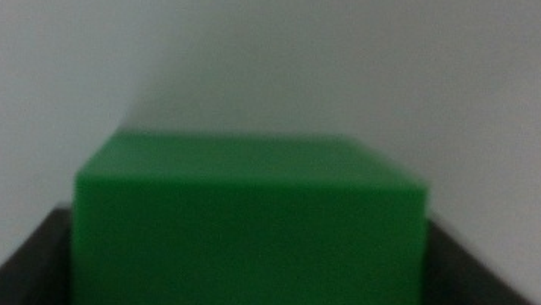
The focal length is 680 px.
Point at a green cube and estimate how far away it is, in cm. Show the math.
Location: (249, 235)
Endpoints: (73, 242), (423, 242)
Apparent size = 423 - 73 = 350 px
Real size: about 5.2 cm
Distance = focal length * real size / apparent size = 680 * 5.2 / 350 = 10.1 cm
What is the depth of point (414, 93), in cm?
14.5
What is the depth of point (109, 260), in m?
0.102
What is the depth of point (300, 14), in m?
0.145
